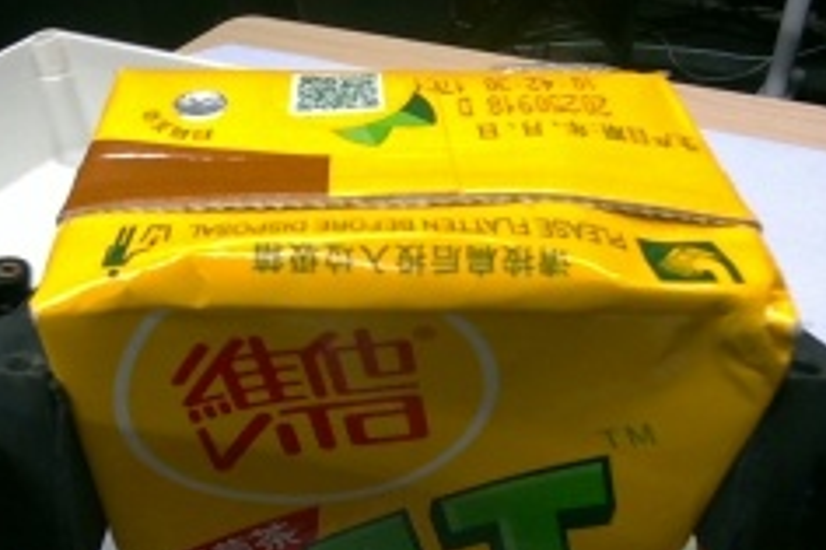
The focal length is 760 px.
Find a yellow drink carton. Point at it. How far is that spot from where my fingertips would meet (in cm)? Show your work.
Where the fingertips would meet: pixel (370, 282), depth ≈ 11.2 cm
Yellow drink carton: pixel (418, 313), depth ≈ 6.3 cm
Forward = object depth - fingertip depth = 6.3 - 11.2 = -4.9 cm
Right of the fingertips ≈ 0.0 cm
Down from the fingertips ≈ 0.0 cm
Straight-line distance = √(forward² + right² + down²) = √((-4.9)² + 0.0² + 0.0²) = 4.9 cm
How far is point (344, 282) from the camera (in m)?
0.06
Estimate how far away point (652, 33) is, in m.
1.88
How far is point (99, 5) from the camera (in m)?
1.49
